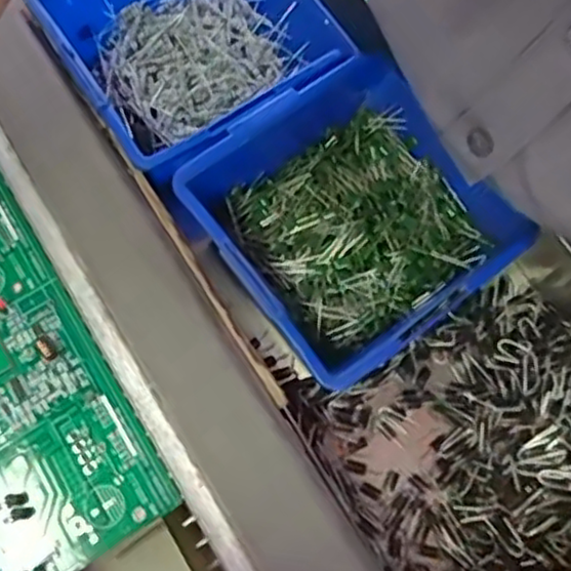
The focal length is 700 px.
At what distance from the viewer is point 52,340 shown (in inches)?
11.88

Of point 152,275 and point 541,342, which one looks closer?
point 152,275

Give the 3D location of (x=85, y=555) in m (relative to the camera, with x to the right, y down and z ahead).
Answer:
(-0.080, 0.107, 0.281)

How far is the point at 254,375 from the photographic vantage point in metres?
0.299

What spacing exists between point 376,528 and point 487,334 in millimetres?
108

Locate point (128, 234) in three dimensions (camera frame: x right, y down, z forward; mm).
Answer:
(-70, -23, 309)

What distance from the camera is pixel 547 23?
249 millimetres

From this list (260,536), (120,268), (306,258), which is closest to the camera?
(260,536)

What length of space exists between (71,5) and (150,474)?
238mm

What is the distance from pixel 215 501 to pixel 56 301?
0.364 ft

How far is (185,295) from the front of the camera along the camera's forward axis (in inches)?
11.99

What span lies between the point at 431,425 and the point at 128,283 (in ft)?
0.531

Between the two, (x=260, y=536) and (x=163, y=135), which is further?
(x=163, y=135)

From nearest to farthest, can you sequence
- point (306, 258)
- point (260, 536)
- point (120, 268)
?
point (260, 536) → point (120, 268) → point (306, 258)

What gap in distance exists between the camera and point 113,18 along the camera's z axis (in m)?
0.372

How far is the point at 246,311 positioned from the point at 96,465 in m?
0.110

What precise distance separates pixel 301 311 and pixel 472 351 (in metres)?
0.092

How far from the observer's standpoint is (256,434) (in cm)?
28.9

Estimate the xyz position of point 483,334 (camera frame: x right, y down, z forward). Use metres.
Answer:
(0.098, 0.024, 0.360)

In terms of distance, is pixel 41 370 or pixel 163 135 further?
pixel 163 135

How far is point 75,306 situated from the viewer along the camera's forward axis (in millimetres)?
304

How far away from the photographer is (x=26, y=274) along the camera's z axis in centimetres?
31.0

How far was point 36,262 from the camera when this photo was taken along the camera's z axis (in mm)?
311
